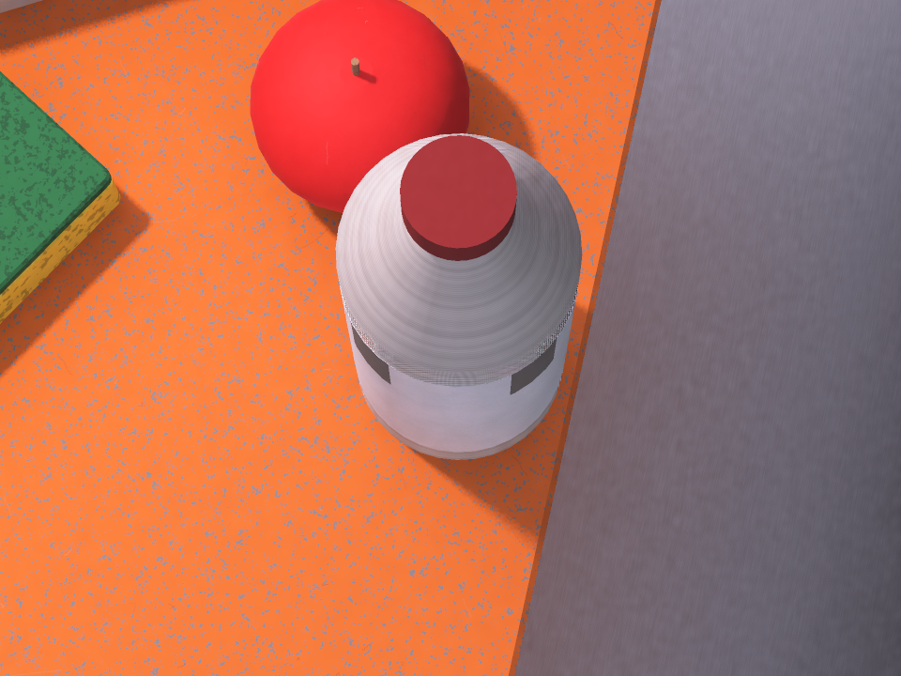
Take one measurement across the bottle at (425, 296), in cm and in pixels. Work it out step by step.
True size ≈ 6.5 cm
Opposite edges: (342, 296), (575, 296)
Size in pixels = 575 - 342 = 233 px
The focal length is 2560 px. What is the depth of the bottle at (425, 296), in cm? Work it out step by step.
Depth = focal length · true size / size in pixels = 2560 · 6.5 / 233 = 71.4 cm
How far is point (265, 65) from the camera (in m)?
0.818
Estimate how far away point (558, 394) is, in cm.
84.5
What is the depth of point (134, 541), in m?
0.835
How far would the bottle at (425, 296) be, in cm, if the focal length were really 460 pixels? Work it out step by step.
Depth = focal length · true size / size in pixels = 460 · 6.5 / 233 = 12.8 cm
